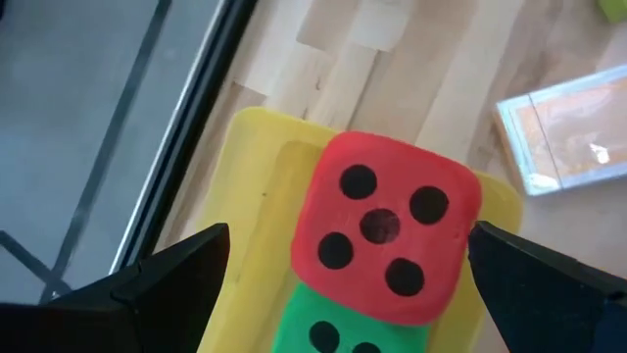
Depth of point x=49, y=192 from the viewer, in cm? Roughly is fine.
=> 161 centimetres
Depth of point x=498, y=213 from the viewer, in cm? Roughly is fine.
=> 22 centimetres
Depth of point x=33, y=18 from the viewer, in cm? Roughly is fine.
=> 172 centimetres
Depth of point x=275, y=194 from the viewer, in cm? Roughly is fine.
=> 28 centimetres
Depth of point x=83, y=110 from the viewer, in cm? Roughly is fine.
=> 157 centimetres
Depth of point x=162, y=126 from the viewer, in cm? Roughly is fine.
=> 141 centimetres
